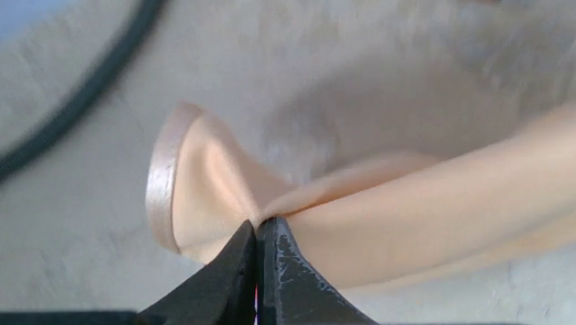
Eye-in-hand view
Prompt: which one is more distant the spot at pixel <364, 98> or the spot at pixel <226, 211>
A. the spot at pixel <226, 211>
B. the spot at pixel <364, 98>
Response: B.

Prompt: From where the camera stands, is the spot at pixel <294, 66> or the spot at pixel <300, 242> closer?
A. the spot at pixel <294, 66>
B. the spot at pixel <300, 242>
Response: B.

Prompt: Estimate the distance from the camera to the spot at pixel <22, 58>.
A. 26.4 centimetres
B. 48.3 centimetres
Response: B.

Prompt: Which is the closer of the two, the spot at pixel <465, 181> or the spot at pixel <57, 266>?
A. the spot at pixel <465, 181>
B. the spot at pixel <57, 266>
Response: A.

